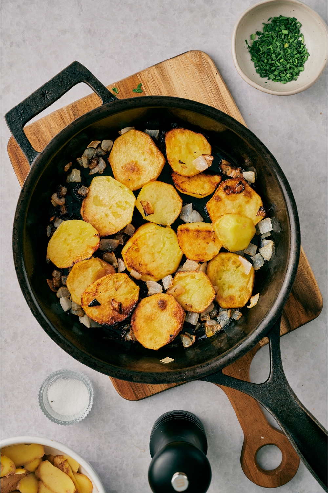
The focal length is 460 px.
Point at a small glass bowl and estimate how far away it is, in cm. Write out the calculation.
Location: (47, 404)
Edge pixels: (51, 420), (77, 370)
Apparent span = √((77 − 51)² + (420 − 370)²) = 56 px
Real span ≈ 6.0 cm
Depth = focal length × real span / apparent span = 460 × 6.0 / 56 = 49.3 cm
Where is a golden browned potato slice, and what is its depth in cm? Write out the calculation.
Location: (135, 159)
Edge pixels: (128, 131), (142, 186)
Apparent span = √((142 − 128)² + (186 − 131)²) = 57 px
Real span ≈ 5.6 cm
Depth = focal length × real span / apparent span = 460 × 5.6 / 57 = 45.2 cm
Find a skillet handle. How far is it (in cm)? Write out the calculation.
Location: (49, 99)
Edge pixels: (11, 131), (90, 72)
Apparent span = √((90 − 11)² + (131 − 72)²) = 99 px
Real span ≈ 8.9 cm
Depth = focal length × real span / apparent span = 460 × 8.9 / 99 = 41.4 cm
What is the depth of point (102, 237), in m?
0.46
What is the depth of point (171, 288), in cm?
45.5
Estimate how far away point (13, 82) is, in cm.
52.0
